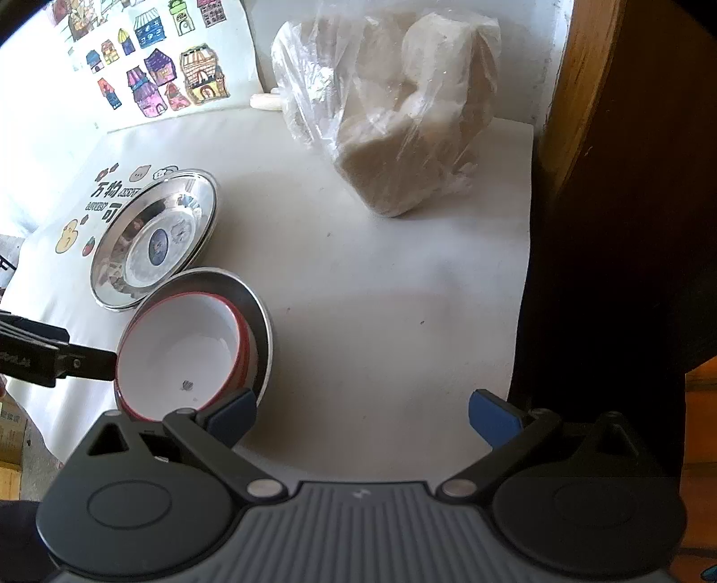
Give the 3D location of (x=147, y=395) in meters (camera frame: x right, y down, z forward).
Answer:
(-0.133, 0.051, 0.169)

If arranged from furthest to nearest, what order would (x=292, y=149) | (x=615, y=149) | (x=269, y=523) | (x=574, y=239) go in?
(x=292, y=149)
(x=574, y=239)
(x=615, y=149)
(x=269, y=523)

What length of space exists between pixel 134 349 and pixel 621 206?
38.8 cm

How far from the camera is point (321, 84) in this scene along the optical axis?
20.1cm

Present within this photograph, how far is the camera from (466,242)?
243 millimetres

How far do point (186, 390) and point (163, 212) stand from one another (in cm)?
21.8

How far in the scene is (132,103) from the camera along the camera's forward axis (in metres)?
0.396

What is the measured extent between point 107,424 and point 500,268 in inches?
9.49

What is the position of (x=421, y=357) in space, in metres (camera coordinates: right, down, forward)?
(0.036, 0.029, 0.211)

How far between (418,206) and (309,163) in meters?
0.126

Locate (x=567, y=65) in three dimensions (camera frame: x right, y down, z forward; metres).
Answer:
(0.165, -0.200, 0.176)

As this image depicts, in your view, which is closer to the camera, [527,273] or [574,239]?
[527,273]

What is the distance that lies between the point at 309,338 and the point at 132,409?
0.127 meters

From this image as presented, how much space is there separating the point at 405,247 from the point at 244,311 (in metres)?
0.129

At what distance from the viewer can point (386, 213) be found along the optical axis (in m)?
0.258

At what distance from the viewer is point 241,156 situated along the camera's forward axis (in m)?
0.334

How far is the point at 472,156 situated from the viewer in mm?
259

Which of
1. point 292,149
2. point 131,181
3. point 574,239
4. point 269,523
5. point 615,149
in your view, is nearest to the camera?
point 269,523

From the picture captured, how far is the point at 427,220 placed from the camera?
257 millimetres

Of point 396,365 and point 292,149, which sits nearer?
point 396,365

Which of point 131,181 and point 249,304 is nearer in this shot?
point 249,304

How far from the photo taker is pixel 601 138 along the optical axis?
0.175 meters

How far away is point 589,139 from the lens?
182 millimetres
